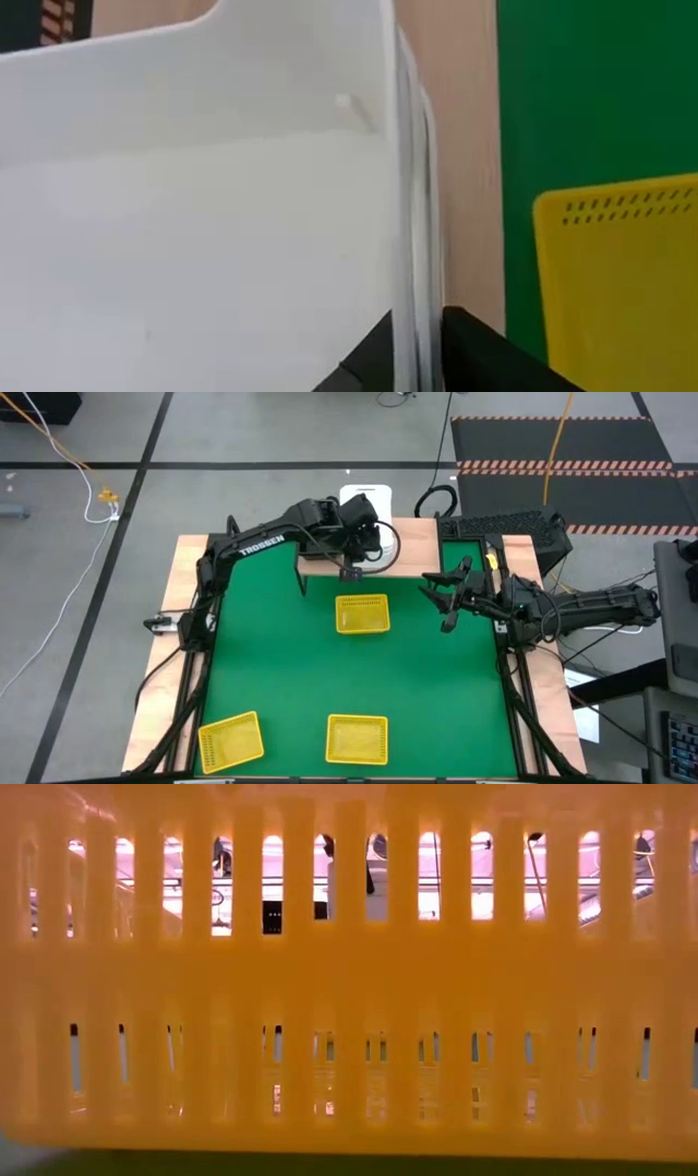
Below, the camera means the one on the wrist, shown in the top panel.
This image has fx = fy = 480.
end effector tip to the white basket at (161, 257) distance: 4 inches.
